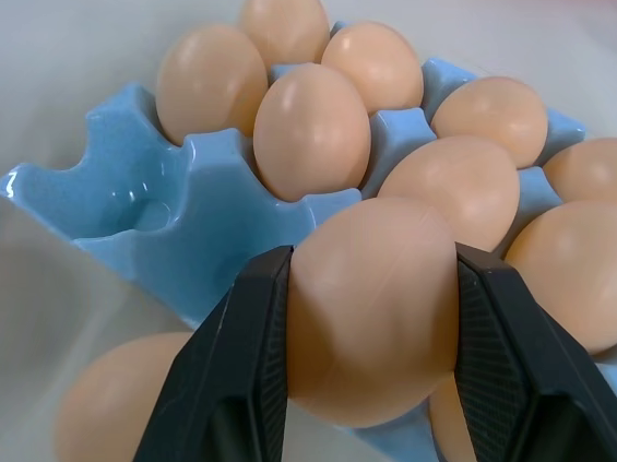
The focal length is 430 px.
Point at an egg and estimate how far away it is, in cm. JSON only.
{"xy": [372, 308], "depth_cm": 7.6}
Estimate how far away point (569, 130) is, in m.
0.174
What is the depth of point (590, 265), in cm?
12.6
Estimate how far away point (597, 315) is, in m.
0.127
